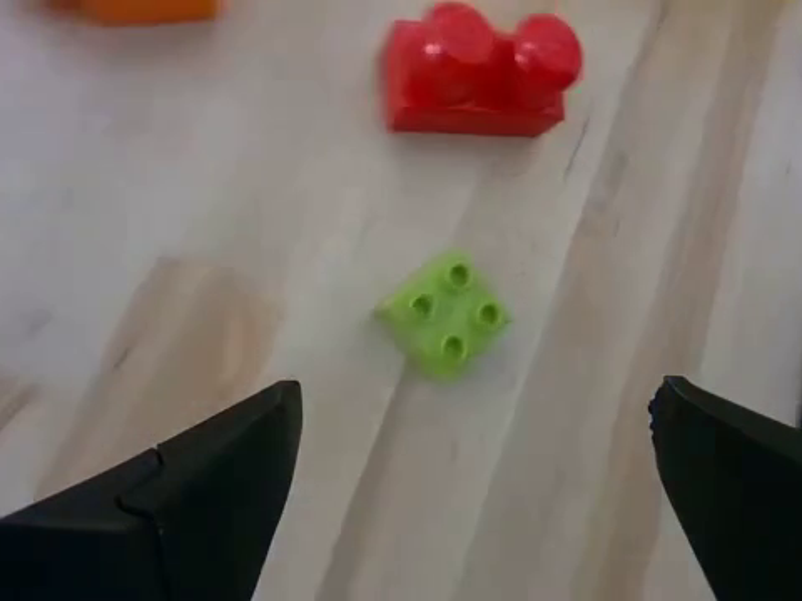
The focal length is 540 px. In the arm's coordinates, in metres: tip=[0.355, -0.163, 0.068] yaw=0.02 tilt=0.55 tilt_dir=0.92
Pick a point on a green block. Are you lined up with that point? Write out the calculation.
Green block: pixel (445, 316)
Where the gripper would land: (374, 377)
Gap right in the image ≈ 0.018 m
Gap up in the image ≈ 0.020 m
Image right, in the arm's axes = (cos(yaw), sin(yaw)) = (cos(0.02), sin(0.02)) = (1.000, 0.020)
Image up, in the arm's axes = (-sin(yaw), cos(yaw)) = (-0.020, 1.000)
Move = gap right · image right + gap up · image up = 0.018 · (1.000, 0.020) + 0.020 · (-0.020, 1.000) = (0.018, 0.020) m
Target = tip + move = (0.355, -0.163) + (0.018, 0.020) = (0.373, -0.143) m
Distance to move = √(0.018² + 0.020²) = 0.027 m
Lined up (within 0.02 m)? 0.027 ≥ 0.02, so no
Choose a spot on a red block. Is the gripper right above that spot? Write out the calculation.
Red block: pixel (478, 80)
Where the gripper would land: (374, 377)
Gap right in the image ≈ 0.026 m
Gap up in the image ≈ 0.095 m
Image right, in the arm's axes = (cos(yaw), sin(yaw)) = (cos(0.02), sin(0.02)) = (1.000, 0.020)
Image up, in the arm's axes = (-sin(yaw), cos(yaw)) = (-0.020, 1.000)
Move = gap right · image right + gap up · image up = 0.026 · (1.000, 0.020) + 0.095 · (-0.020, 1.000) = (0.024, 0.096) m
Target = tip + move = (0.355, -0.163) + (0.024, 0.096) = (0.379, -0.067) m
Distance to move = √(0.024² + 0.096²) = 0.099 m
Lined up (within 0.02 m)? 0.099 ≥ 0.02, so no
